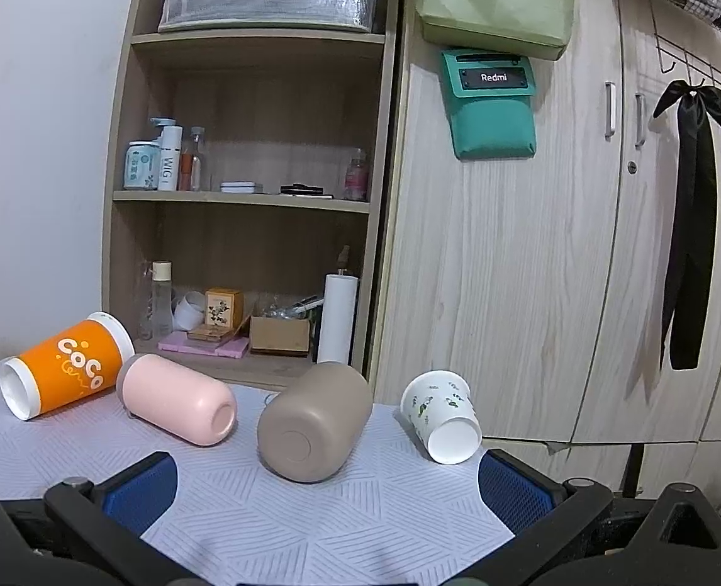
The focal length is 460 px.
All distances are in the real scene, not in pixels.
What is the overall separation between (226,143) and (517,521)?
1.051m

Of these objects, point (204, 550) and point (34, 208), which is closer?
point (204, 550)

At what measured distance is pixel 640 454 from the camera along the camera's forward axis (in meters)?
0.797

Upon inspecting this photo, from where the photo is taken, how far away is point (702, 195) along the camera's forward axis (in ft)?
1.955

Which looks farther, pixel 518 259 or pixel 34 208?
pixel 34 208

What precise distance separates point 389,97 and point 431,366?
45.1cm

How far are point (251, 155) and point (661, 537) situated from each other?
106.4 centimetres

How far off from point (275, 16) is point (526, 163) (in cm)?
48.3

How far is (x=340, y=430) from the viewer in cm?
34.0

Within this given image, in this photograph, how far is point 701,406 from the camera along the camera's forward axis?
79.1 centimetres

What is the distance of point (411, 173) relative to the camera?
0.700 meters

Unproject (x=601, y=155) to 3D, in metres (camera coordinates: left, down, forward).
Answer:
(-0.409, -0.243, 0.699)

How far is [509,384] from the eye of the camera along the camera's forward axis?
2.485ft

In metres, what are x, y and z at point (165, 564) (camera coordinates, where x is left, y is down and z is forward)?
(0.028, 0.039, 0.056)

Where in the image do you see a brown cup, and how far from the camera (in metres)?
[312, 422], 0.333 metres

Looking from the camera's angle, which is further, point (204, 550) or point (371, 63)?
point (371, 63)

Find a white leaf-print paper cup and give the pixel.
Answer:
[442,417]

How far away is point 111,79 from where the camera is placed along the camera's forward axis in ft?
3.416

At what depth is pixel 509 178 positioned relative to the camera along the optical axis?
0.704 metres

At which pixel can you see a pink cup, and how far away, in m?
[178, 406], 0.372 m
